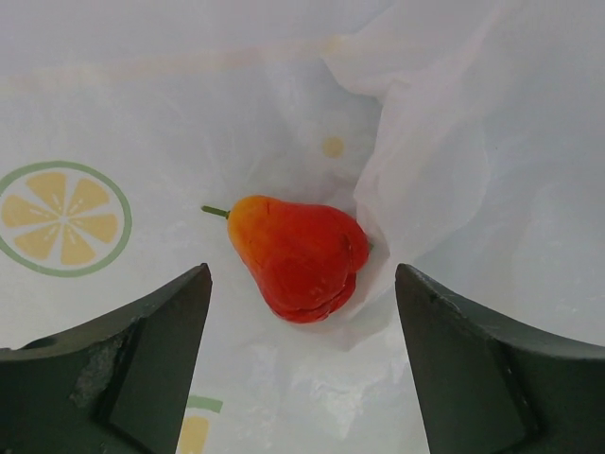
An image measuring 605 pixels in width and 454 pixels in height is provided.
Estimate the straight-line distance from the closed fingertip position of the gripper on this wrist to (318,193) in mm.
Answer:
71

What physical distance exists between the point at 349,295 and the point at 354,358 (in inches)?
1.73

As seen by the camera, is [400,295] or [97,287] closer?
[400,295]

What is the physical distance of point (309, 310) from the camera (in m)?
0.18

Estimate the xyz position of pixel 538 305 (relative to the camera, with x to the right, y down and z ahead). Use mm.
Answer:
(118, 39, 186)

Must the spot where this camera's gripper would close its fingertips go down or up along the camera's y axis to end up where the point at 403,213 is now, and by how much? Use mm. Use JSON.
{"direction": "up", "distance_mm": 26}

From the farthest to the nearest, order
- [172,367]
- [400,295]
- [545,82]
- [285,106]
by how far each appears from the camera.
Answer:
[285,106] > [545,82] > [400,295] > [172,367]

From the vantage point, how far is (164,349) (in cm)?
10.2

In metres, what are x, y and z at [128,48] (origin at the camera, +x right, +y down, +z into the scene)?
(-0.111, -0.113, 0.229)

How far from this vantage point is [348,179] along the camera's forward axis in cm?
20.4

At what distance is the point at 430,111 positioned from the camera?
0.18 m

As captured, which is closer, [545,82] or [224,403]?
[545,82]

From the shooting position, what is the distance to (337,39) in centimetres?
19.6

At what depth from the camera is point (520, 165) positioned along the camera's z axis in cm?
18.0

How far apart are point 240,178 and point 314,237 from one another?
0.228ft

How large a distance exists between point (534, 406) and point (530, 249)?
0.15m

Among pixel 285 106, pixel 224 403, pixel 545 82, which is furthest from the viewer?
pixel 224 403

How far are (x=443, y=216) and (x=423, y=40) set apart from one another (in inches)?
3.46

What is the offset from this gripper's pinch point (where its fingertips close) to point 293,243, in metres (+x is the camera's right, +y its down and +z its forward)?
(-0.004, -0.011, 0.028)

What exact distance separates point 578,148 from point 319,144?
12.5 centimetres

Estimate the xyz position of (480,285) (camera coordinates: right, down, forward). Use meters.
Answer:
(0.091, 0.029, 0.192)

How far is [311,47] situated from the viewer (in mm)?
200

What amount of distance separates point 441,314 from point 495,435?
0.103ft

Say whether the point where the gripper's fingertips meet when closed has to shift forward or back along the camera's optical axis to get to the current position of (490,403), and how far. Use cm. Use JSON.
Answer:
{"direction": "back", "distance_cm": 7.6}

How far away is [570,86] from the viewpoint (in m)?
0.17

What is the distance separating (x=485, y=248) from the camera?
18.9cm
